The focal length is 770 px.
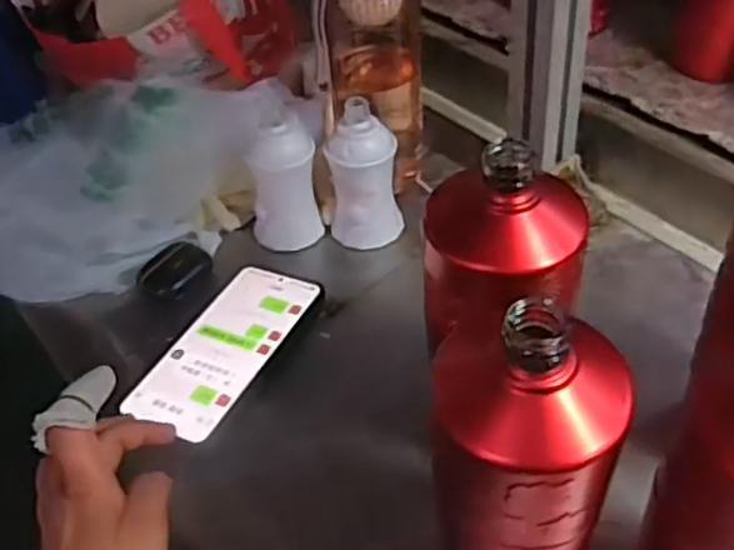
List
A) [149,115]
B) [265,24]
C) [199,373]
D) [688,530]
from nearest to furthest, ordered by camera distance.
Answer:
[688,530] < [199,373] < [149,115] < [265,24]

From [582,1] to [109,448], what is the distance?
426 mm

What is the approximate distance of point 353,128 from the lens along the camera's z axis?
0.585m

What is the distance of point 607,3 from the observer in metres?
0.754

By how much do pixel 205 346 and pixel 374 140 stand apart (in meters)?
0.200

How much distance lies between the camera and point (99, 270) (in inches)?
24.38

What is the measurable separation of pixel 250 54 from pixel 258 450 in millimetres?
379

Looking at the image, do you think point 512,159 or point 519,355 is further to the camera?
point 512,159

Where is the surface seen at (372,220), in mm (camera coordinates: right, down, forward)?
(4, -43, 615)

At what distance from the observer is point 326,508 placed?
0.486m

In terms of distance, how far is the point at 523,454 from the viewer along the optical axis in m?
0.314

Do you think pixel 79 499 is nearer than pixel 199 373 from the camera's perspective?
Yes

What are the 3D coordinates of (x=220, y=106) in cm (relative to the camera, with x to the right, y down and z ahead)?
(-12.3, -14.2, 65.2)

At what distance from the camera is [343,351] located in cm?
57.4

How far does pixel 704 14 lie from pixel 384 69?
1.007ft

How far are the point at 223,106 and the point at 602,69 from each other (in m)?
0.356

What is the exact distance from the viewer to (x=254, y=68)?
0.715m

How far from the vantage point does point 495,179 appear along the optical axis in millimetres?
369

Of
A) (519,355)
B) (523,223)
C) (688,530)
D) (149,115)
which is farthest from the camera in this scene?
(149,115)

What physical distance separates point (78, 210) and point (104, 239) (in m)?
0.042

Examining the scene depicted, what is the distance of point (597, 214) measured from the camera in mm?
649

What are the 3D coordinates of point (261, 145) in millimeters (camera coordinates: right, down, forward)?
(-82, -101, 602)
